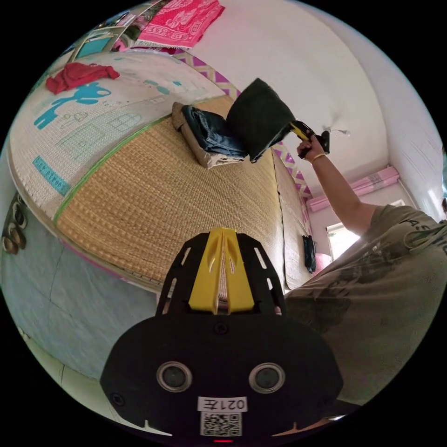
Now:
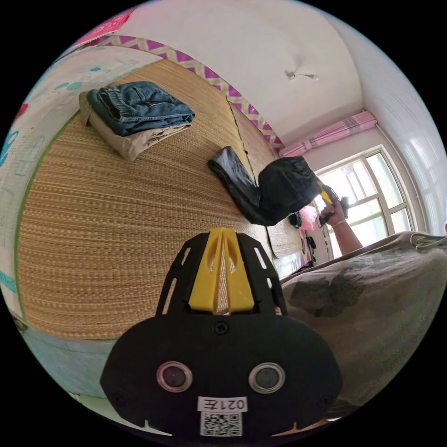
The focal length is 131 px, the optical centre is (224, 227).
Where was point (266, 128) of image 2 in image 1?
[298, 177]
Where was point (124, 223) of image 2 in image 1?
[193, 204]
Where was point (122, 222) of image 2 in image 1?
[192, 203]
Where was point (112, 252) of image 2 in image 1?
[180, 217]
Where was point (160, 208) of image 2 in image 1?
[216, 207]
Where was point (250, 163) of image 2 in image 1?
[280, 202]
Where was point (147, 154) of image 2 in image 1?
[215, 170]
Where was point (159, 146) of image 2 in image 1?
[222, 168]
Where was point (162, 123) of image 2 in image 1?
[227, 152]
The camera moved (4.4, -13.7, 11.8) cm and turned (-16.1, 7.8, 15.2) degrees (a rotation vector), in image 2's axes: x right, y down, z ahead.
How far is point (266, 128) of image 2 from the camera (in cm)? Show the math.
Match in image 1: (298, 177)
Lens distortion: too large to triangulate
Depth ~ 182.8 cm
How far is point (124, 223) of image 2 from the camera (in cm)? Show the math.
Match in image 1: (193, 204)
Lens distortion: too large to triangulate
Depth ~ 24.8 cm
